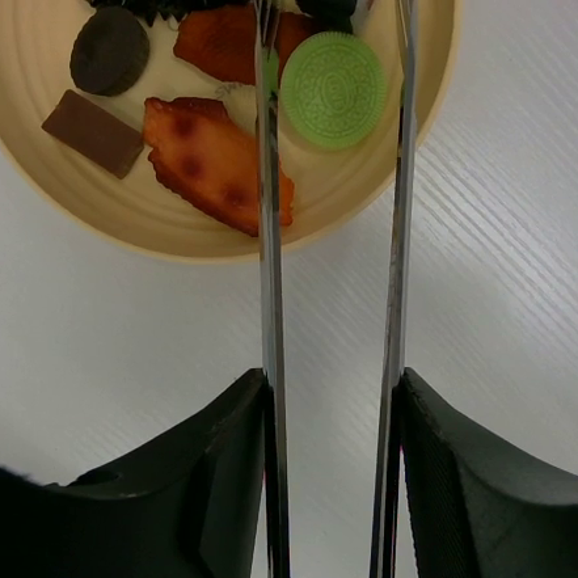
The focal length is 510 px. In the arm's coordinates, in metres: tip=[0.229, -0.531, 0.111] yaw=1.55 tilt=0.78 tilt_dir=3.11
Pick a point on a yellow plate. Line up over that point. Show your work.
Yellow plate: pixel (13, 45)
Where the gripper would land: (331, 337)
Error right in the picture ≈ -0.134 m
Error up in the picture ≈ 0.126 m
Picture right, in the arm's axes = (cos(yaw), sin(yaw)) = (cos(1.55), sin(1.55)) = (0.021, 1.000)
Picture up, in the arm's axes = (-sin(yaw), cos(yaw)) = (-1.000, 0.021)
Move = error right × picture right + error up × picture up = -0.134 × (0.021, 1.000) + 0.126 × (-1.000, 0.021) = (-0.129, -0.131) m
New position = tip + move = (0.229, -0.531) + (-0.129, -0.131) = (0.100, -0.662) m
Length of the move = √((-0.129)² + (-0.131)²) = 0.184 m
Lined up before the move (within 0.02 m)? 0.184 ≥ 0.02, so no
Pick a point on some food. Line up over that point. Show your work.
Food: pixel (203, 156)
Where the gripper would land: (331, 337)
Error right in the picture ≈ -0.051 m
Error up in the picture ≈ 0.077 m
Picture right, in the arm's axes = (cos(yaw), sin(yaw)) = (cos(1.55), sin(1.55)) = (0.021, 1.000)
Picture up, in the arm's axes = (-sin(yaw), cos(yaw)) = (-1.000, 0.021)
Move = error right × picture right + error up × picture up = -0.051 × (0.021, 1.000) + 0.077 × (-1.000, 0.021) = (-0.078, -0.049) m
New position = tip + move = (0.229, -0.531) + (-0.078, -0.049) = (0.151, -0.580) m
Length of the move = √((-0.078)² + (-0.049)²) = 0.092 m
Lined up before the move (within 0.02 m)? 0.092 ≥ 0.02, so no
